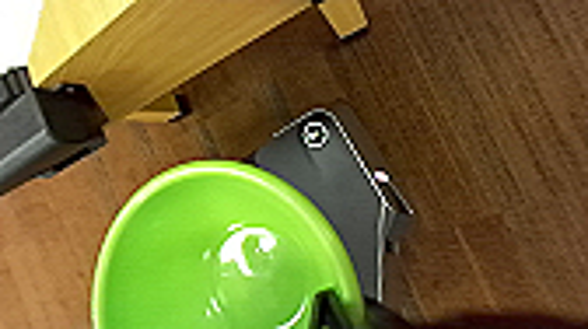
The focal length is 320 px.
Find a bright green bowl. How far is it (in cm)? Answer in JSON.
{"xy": [222, 253], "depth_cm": 18.1}
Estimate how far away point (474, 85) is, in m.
0.820
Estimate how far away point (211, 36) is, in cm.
29.8
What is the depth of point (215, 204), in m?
0.169
